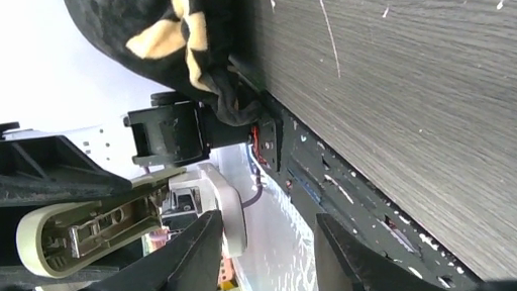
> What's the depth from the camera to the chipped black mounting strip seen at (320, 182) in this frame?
Around 37.3 cm.
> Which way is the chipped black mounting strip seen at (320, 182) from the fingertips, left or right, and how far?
From here, 4.6 cm to the right.
